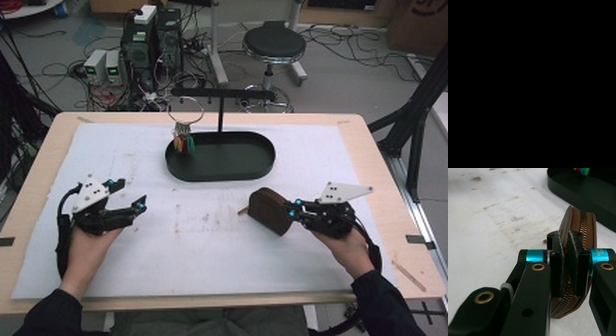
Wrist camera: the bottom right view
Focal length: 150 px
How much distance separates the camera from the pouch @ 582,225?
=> 124 mm
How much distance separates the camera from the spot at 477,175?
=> 421 mm
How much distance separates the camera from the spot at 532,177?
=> 390 mm
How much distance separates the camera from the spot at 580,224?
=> 125 mm
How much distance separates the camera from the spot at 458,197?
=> 349 mm
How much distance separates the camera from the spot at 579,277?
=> 84 mm
